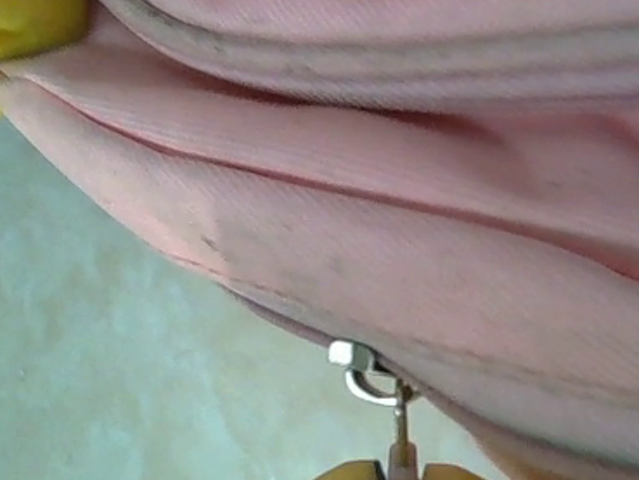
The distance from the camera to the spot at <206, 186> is 103 millimeters.
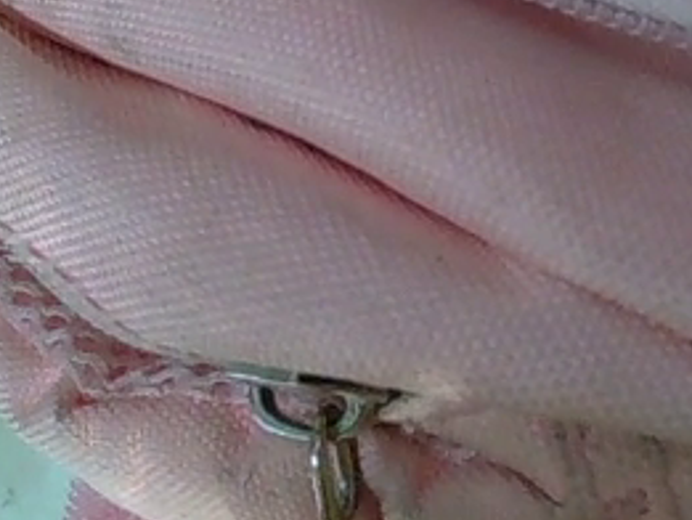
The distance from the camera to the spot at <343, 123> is 88 millimeters.
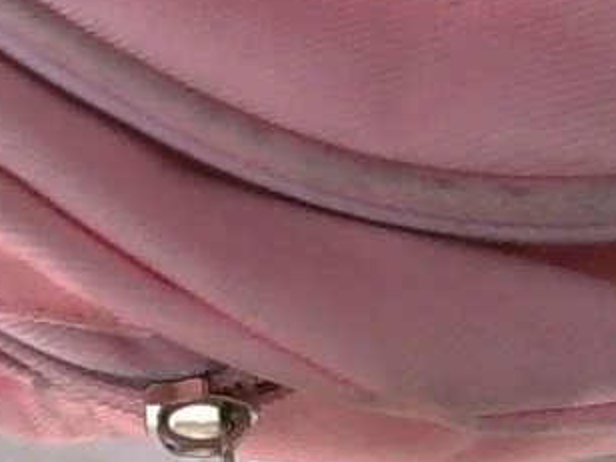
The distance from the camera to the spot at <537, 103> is 96 millimeters.
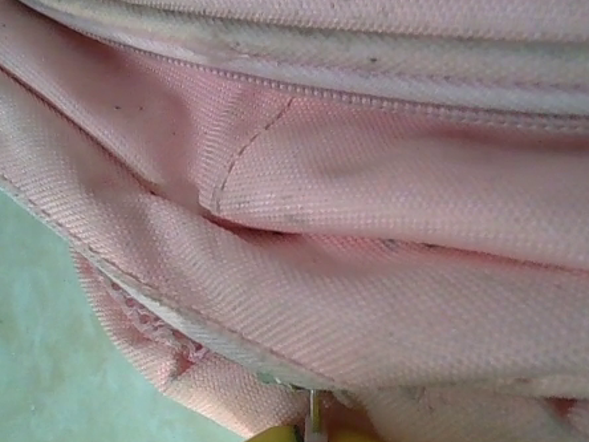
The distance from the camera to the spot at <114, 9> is 94 millimeters.
